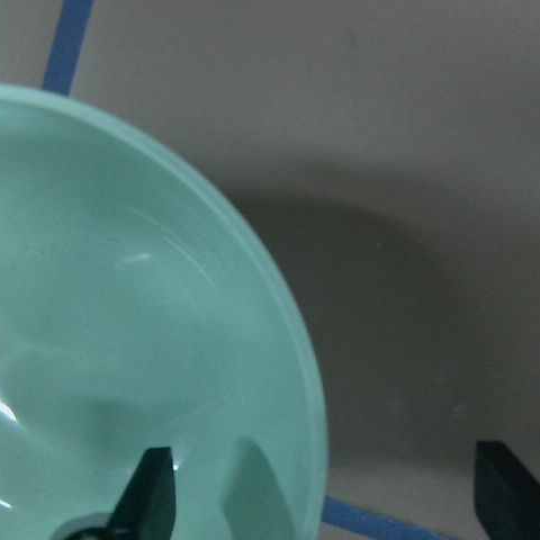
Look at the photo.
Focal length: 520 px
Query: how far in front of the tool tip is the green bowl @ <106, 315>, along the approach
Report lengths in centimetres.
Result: 1.3 cm
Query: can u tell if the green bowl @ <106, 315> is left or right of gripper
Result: left
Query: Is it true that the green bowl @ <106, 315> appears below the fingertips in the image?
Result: no
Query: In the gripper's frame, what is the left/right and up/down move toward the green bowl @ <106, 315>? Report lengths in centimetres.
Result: left: 6.9 cm and up: 4.2 cm
